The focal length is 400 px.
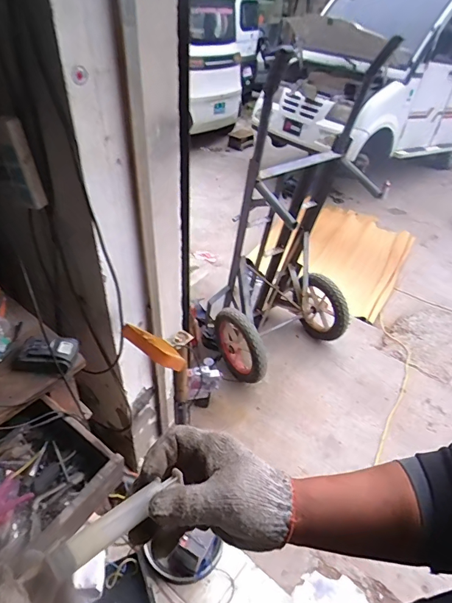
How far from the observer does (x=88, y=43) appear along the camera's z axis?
2.188 ft

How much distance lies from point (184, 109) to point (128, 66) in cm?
20.5

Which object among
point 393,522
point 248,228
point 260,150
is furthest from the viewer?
point 248,228

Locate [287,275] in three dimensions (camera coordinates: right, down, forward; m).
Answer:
(0.318, -0.138, 2.069)

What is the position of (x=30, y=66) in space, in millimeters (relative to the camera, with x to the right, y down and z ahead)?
(-333, -400, 678)

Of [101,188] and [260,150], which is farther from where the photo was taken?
[260,150]

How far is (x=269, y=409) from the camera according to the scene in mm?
1753

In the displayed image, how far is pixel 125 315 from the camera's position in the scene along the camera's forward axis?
40.75 inches

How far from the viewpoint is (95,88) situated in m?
0.70

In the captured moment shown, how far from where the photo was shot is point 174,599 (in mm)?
1186

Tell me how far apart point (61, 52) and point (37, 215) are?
1.159 feet

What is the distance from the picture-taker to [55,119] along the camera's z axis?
709mm

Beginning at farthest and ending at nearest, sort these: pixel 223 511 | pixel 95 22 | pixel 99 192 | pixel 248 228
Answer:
pixel 248 228 → pixel 99 192 → pixel 95 22 → pixel 223 511

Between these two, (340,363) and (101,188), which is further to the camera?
(340,363)

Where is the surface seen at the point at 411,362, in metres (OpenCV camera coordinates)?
(0.979, 0.323, 2.101)

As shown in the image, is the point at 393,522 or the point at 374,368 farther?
the point at 374,368

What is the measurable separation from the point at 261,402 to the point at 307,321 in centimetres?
56.9

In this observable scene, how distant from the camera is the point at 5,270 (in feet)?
3.92

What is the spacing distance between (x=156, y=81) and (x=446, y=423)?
1809mm

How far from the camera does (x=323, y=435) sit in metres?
1.68

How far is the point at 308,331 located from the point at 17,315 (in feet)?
5.04

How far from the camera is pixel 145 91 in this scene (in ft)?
2.51

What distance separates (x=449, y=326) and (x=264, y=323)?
1.32 m
